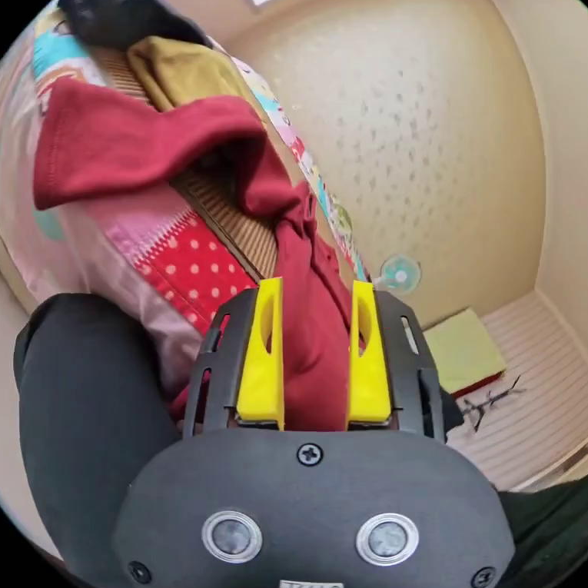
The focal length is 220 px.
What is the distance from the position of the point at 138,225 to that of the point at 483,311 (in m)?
4.141

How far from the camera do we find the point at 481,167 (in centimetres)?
163.9

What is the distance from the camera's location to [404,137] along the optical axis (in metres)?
1.704

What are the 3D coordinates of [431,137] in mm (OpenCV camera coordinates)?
(1405, -1651, 1631)

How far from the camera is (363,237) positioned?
2429 mm

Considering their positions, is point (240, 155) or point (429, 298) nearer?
point (240, 155)

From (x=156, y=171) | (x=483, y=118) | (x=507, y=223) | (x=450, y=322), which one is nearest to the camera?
(x=156, y=171)

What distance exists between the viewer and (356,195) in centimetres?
216.4

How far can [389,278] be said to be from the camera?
93.85 inches

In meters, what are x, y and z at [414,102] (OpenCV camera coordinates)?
(1.163, -1.950, 1.453)

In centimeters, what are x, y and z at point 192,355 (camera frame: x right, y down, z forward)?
(-15.1, 9.0, 30.0)

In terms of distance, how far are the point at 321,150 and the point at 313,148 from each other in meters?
0.081

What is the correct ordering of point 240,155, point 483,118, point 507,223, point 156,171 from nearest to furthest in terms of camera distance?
point 156,171 < point 240,155 < point 483,118 < point 507,223

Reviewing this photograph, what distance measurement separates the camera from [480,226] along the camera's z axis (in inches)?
80.33

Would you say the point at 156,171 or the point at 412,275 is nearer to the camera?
the point at 156,171

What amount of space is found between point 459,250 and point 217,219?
3030 millimetres

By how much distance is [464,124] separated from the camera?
1.430 m

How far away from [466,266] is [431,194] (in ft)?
3.864

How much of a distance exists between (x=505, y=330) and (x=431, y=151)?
2870 mm

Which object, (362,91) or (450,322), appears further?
(450,322)

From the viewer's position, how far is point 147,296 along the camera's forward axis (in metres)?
0.239

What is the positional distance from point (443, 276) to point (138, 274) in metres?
3.206

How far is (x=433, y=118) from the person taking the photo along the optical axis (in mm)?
1502
